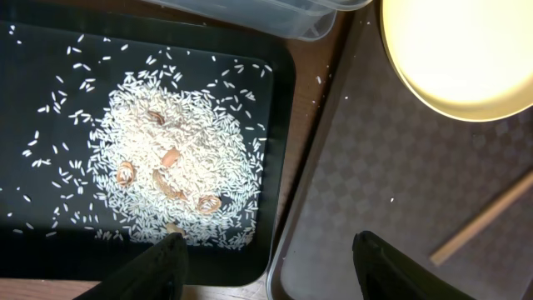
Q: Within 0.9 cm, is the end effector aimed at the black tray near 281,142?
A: no
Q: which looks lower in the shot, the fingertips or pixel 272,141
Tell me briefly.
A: In the shot, the fingertips appear lower than pixel 272,141.
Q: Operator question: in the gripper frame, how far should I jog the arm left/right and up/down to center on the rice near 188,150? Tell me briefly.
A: The gripper should go 6.4 cm left and 2.4 cm down.
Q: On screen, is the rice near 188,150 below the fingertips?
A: No.
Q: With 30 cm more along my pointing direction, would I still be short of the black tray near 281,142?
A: no
